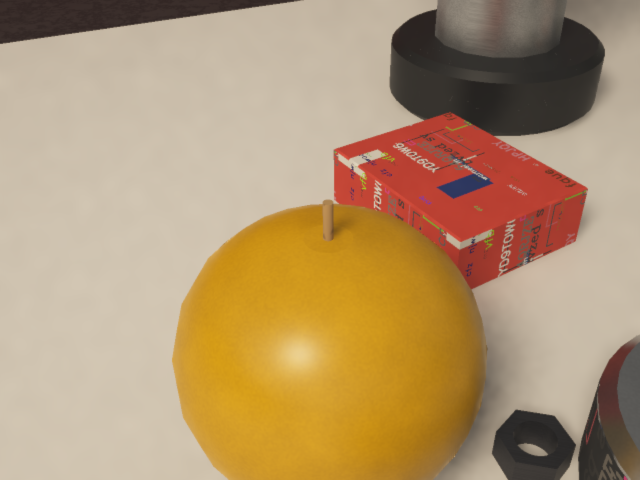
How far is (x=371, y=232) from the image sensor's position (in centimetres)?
17.5

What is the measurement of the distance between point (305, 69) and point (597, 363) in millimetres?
280

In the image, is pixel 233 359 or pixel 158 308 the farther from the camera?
pixel 158 308

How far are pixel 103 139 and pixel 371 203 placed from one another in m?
0.164

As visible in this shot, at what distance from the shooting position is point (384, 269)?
16.4cm

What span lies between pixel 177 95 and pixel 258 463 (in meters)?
0.305

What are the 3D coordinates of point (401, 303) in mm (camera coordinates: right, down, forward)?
(18, 14, 160)

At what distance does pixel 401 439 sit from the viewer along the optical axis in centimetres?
15.7

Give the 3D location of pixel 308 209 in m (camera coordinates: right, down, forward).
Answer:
(-0.003, -0.008, 0.186)

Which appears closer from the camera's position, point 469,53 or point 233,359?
point 233,359

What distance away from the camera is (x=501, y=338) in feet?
0.826

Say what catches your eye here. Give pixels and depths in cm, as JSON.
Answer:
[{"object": "nut", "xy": [535, 435], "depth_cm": 21.2}]

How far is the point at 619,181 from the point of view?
1.106ft

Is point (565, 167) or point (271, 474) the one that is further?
point (565, 167)

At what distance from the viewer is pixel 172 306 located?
269 millimetres

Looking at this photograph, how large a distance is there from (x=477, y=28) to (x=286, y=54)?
15.0 cm

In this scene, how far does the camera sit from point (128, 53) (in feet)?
1.580

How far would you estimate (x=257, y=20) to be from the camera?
53.3 centimetres
